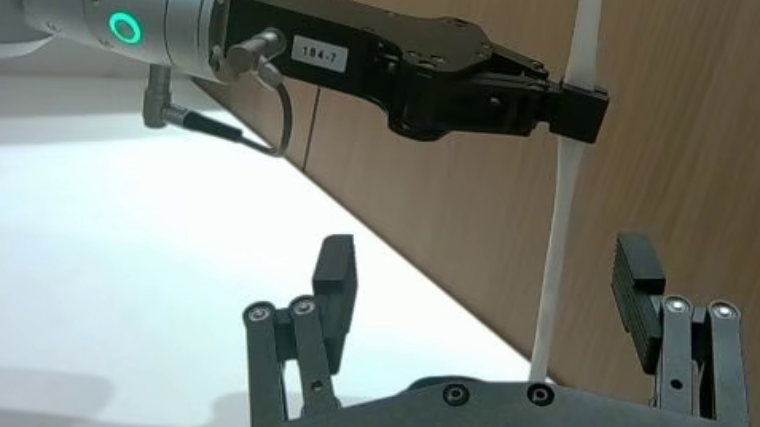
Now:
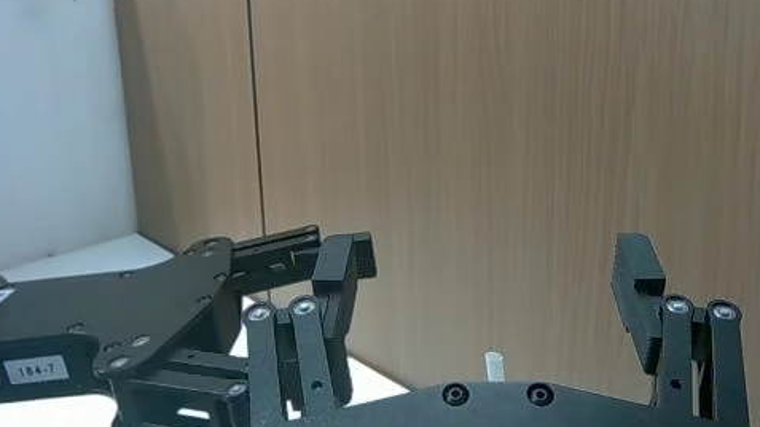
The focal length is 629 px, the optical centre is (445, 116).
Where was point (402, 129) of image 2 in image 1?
[484, 22]
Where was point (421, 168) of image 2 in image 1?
hidden
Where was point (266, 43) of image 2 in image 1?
out of view
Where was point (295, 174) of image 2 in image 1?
hidden
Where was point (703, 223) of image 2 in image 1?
out of view
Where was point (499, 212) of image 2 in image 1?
hidden
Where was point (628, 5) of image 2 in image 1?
out of view
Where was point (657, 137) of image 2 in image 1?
[745, 71]
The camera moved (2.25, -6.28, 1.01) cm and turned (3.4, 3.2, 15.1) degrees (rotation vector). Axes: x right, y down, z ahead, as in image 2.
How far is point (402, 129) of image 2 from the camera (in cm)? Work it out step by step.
Match in image 1: (484, 22)
Lens distortion: small
Corrected for the turn = (484, 22) rotated by (-3.4, -3.2, -15.1) degrees = (428, 57)
Shift in y = 57 - 129 = -72 px
Pixels from centre = 57 - 116 = -59 px
Depth = (focal length × move down - pixels from centre × move ahead) / shift = (629 × (-6.28) - (-59) × 1.01) / (-72) = (-3950.12 - (-59.59)) / (-72) = -3890.53 / (-72) = 54.0 cm
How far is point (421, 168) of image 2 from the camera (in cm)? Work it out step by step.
Match in image 1: hidden, so can't triangulate
Estimated depth ≈ 53.4 cm
